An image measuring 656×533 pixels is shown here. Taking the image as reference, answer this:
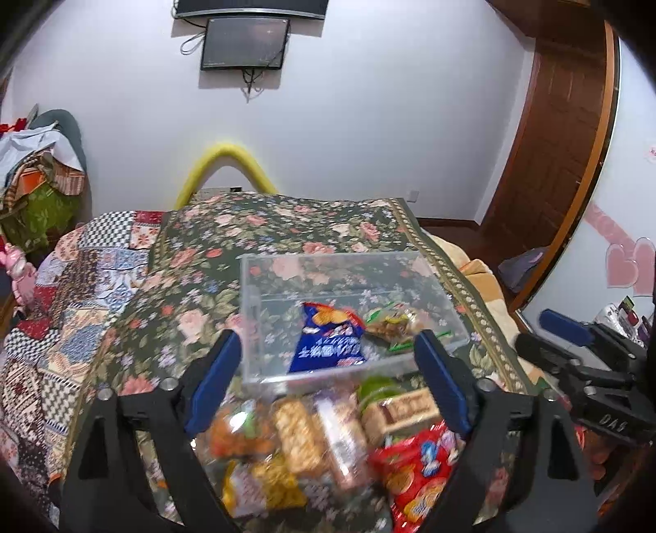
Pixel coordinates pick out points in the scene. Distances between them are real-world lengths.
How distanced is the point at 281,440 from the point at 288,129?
136.1cm

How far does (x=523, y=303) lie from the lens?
1110mm

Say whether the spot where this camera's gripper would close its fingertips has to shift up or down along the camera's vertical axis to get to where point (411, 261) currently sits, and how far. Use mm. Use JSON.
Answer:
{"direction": "up", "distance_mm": 40}

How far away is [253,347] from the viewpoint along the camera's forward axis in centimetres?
22.7

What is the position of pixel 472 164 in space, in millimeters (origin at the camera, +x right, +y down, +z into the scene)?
(1171, -819, 1694)

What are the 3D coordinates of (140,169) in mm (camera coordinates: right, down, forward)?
(-1039, -525, 1029)

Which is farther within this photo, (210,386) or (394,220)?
(394,220)

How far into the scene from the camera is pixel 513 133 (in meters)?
1.475

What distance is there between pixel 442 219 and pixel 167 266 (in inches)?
82.28

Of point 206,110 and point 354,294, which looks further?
point 206,110

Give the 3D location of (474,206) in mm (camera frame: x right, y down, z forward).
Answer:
(1357, -542, 2021)

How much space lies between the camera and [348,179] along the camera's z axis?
4.968 feet

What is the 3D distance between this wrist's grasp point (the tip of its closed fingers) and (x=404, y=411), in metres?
0.146

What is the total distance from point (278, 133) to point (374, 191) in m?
0.755

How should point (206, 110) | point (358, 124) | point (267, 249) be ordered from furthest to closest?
point (358, 124) > point (206, 110) > point (267, 249)

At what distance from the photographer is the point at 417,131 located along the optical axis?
55.18 inches

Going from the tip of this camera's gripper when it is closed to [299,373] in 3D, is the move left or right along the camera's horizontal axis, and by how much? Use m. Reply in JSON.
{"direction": "left", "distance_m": 0.026}

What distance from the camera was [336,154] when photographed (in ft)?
4.524

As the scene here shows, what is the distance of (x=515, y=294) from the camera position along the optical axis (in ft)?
4.604

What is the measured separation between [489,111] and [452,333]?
2.013 meters

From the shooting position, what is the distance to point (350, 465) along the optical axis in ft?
0.595

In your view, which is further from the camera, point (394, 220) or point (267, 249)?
point (394, 220)

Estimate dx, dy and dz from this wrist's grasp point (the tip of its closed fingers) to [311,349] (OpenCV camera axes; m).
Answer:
(-0.018, 0.057, 0.131)

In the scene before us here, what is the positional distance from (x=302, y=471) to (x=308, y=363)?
0.389 ft

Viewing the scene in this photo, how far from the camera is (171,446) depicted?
0.044 metres

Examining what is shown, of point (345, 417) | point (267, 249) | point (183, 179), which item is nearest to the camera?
point (345, 417)

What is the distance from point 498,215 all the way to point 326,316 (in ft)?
7.227
